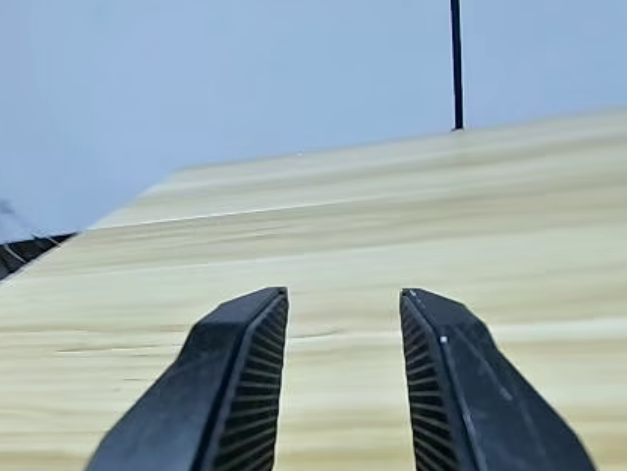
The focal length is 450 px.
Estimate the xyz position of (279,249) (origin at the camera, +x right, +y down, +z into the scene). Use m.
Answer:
(-0.030, 0.013, 0.416)

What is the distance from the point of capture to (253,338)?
72mm

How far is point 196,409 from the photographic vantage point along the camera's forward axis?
0.06 meters

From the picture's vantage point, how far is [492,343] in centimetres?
6.7

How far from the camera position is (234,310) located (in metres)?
0.08

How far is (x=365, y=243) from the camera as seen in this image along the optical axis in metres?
0.39

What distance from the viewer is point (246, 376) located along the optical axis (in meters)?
0.07

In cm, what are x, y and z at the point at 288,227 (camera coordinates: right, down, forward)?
(-2.5, -0.8, 47.2)

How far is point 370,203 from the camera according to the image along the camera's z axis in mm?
500

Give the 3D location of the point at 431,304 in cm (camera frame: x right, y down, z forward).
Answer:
(2.2, 1.3, 8.1)

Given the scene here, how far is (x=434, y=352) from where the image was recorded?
0.07m

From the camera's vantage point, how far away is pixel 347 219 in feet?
1.49
